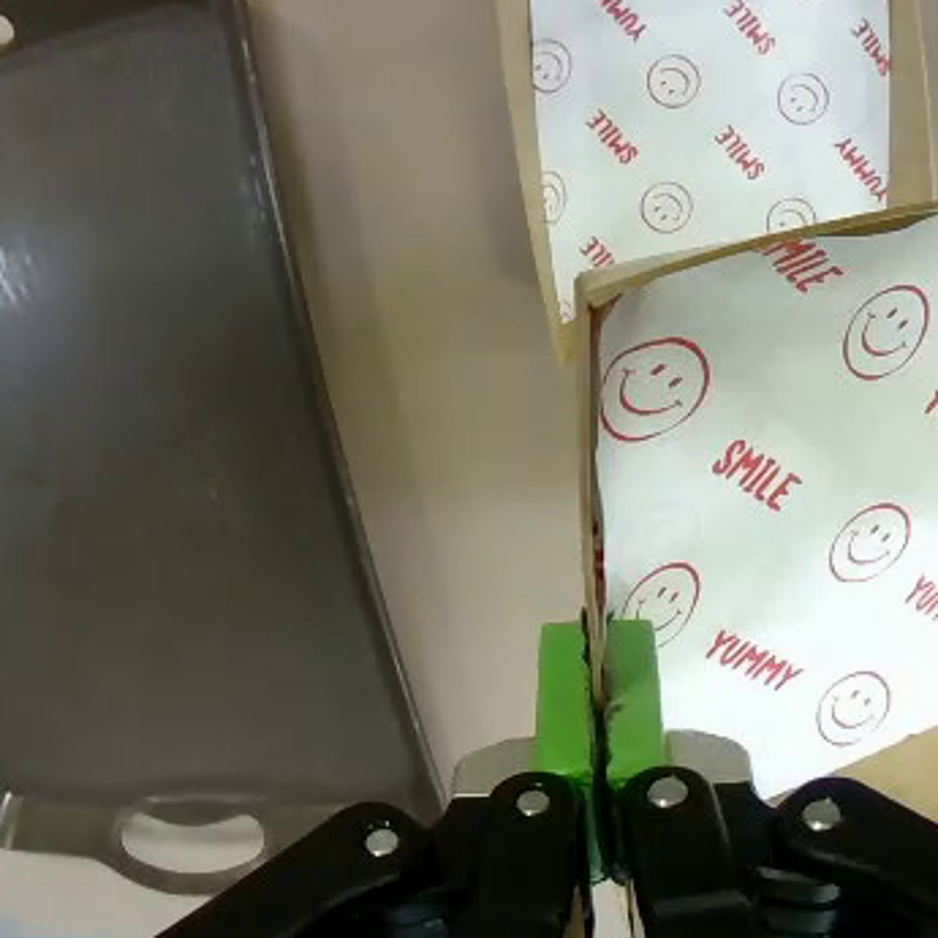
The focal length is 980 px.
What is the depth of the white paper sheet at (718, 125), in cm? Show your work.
Real span ≈ 12.2 cm
Opposite edges: (538, 133), (886, 119)
Span in pixels = √((886 - 538)² + (133 - 119)²) = 348 px
Depth = focal length · real span / span in pixels = 980 · 12.2 / 348 = 34.4 cm
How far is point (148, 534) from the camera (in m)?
0.373
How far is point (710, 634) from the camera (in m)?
0.145
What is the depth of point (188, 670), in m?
0.396
